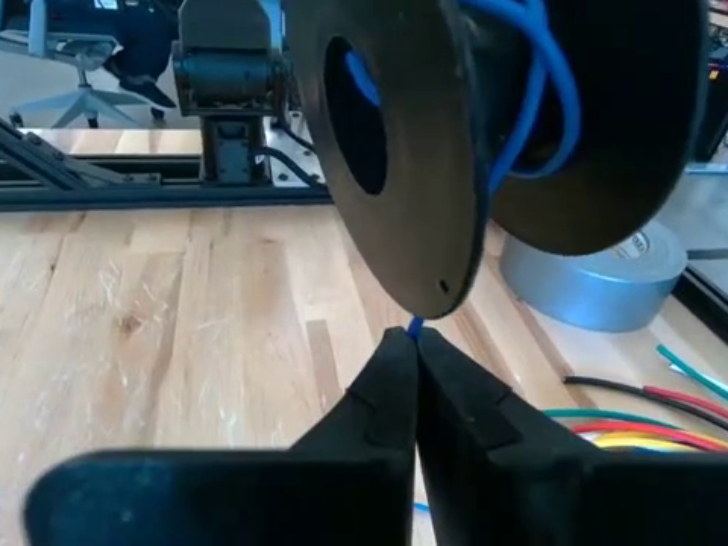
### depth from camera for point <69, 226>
Its depth is about 40.7 cm.

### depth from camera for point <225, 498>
Its depth is about 3.4 cm.

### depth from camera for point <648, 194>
Its depth is about 6.7 cm.

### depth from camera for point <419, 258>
Its depth is about 8.0 cm.

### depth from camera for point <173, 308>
Its depth is about 34.3 cm.

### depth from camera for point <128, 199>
Its depth is about 43.8 cm.

